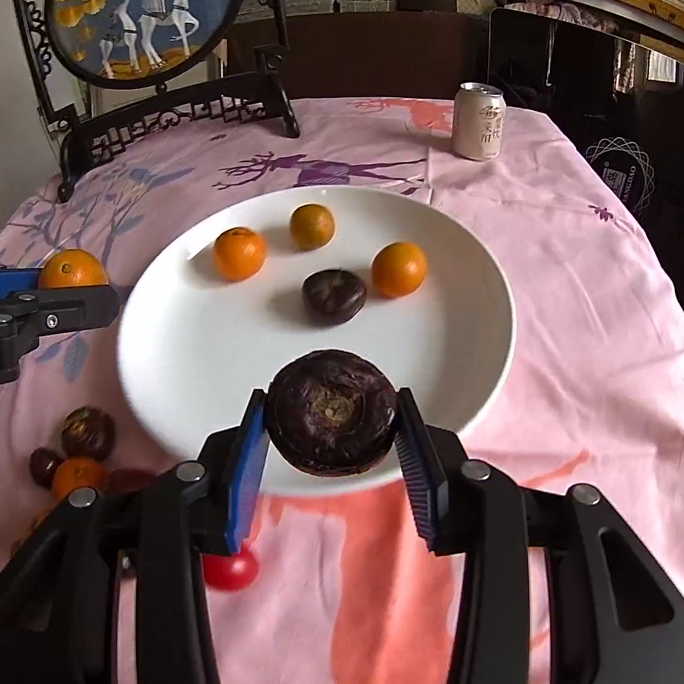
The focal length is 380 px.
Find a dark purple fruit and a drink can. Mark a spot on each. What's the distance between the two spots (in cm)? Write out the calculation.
Dark purple fruit: pixel (334, 296), depth ≈ 23.8 cm
Drink can: pixel (480, 122), depth ≈ 38.5 cm
Difference across the image ≈ 27.0 cm
Depth difference = 38.5 - 23.8 = 14.7 cm
Total distance = √(difference across the image² + depth difference²) = √(27.0² + 14.7²) = 30.7 cm
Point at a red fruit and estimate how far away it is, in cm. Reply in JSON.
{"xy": [232, 570], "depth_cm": 13.4}
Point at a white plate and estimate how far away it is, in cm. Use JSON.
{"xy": [463, 346], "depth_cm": 21.9}
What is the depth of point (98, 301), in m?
0.136
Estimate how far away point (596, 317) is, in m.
0.233
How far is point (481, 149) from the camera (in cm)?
40.9
